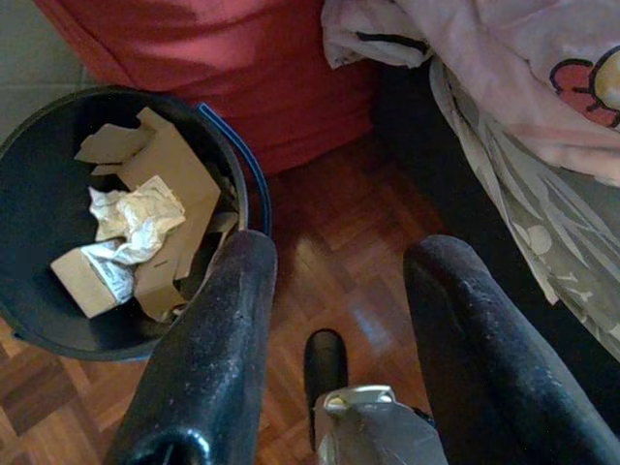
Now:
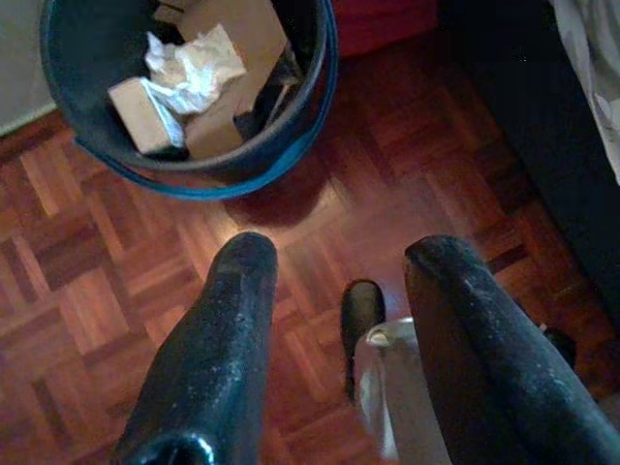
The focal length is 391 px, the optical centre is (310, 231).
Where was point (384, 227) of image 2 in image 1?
[345, 329]
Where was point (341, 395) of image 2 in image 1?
out of view
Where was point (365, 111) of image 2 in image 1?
[314, 217]
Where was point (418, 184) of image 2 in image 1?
[373, 282]
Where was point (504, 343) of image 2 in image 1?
on the gripper
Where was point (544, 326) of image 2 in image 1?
hidden
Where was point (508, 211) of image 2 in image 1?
hidden
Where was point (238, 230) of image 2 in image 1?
hidden
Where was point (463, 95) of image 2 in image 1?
[405, 191]
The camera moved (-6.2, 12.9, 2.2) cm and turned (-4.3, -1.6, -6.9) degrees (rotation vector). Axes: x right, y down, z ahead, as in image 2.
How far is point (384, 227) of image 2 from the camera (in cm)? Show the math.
In image 1: (345, 329)
Lens distortion: small
With the camera's turn undone = (345, 329) rotated by (4.3, 1.6, 6.9) degrees = (345, 303)
Shift in y = 303 - 227 = 76 px
Pixels from centre = 303 - 231 = 72 px
Depth = (focal length * move down - pixels from centre * move ahead) / shift = (391 * 12.9 - 72 * 2.2) / 76 = (5043.9 - 158.4) / 76 = 4885.5 / 76 = 64.3 cm
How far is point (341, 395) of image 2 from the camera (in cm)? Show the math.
In image 1: out of view, so can't triangulate
Depth by eye ~ 62.7 cm
